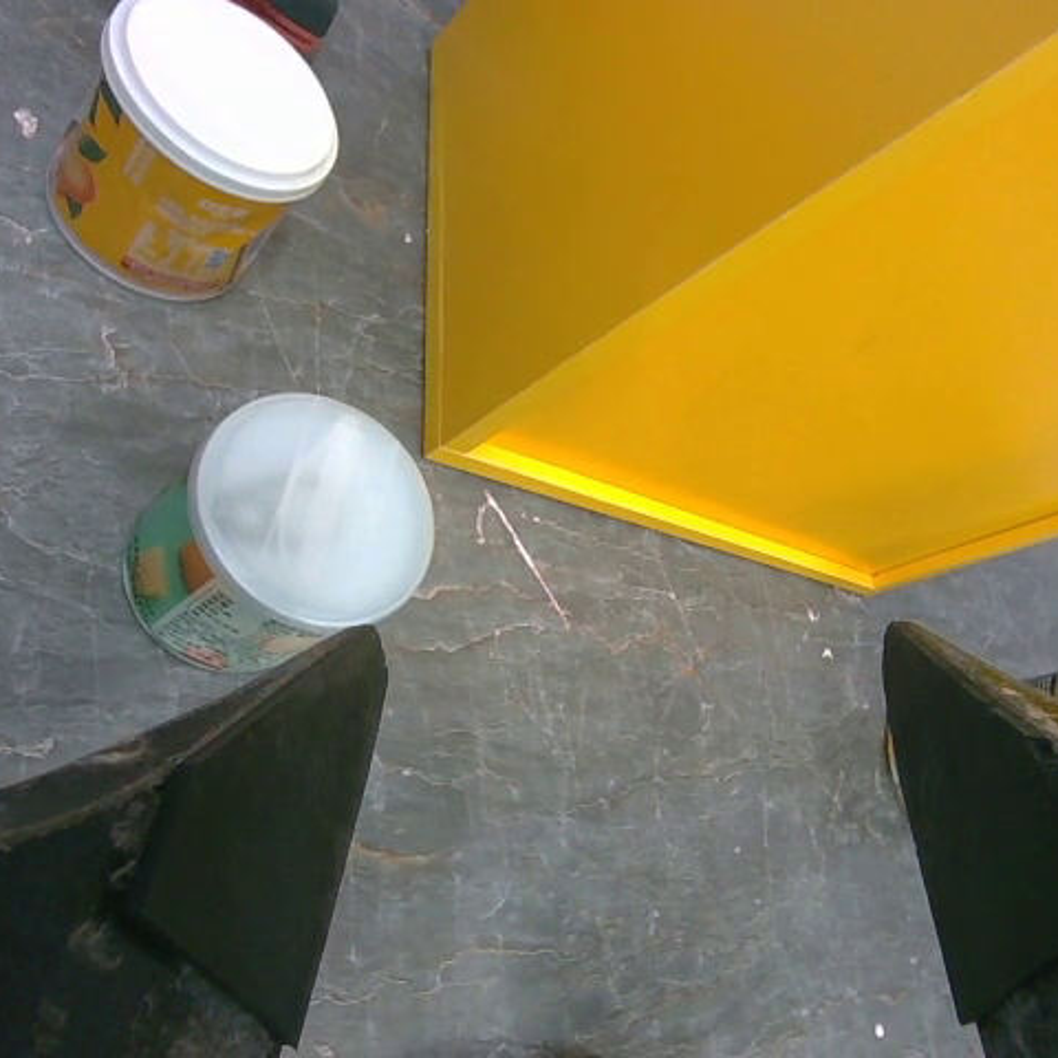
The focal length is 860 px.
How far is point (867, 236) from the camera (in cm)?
25.7
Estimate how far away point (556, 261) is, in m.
0.315
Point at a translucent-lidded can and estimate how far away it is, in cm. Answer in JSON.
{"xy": [292, 538], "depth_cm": 22.3}
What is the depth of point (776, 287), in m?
0.277
